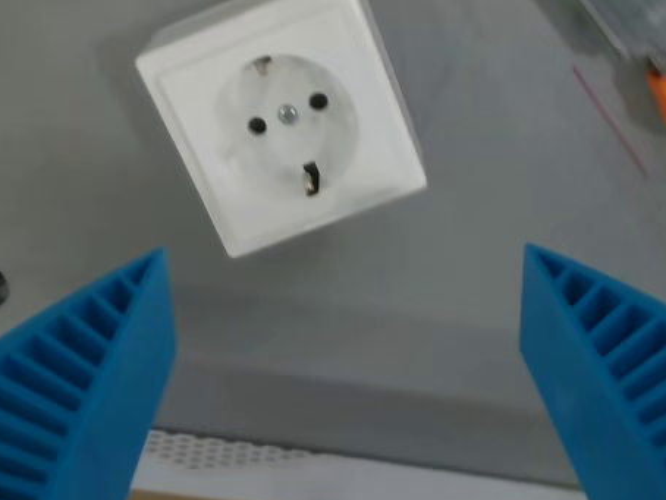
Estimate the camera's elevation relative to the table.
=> Approx. 0.282 m.
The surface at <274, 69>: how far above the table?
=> Approx. 0.032 m.
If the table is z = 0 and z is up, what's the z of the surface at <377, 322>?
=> Approx. 0.000 m.
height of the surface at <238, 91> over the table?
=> Approx. 0.035 m.
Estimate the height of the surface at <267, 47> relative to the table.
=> Approx. 0.047 m.
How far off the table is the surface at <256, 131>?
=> Approx. 0.031 m.
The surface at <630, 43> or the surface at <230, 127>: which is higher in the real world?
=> The surface at <230, 127>.
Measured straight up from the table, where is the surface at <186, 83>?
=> Approx. 0.047 m.
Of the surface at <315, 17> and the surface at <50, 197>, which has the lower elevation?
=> The surface at <50, 197>.
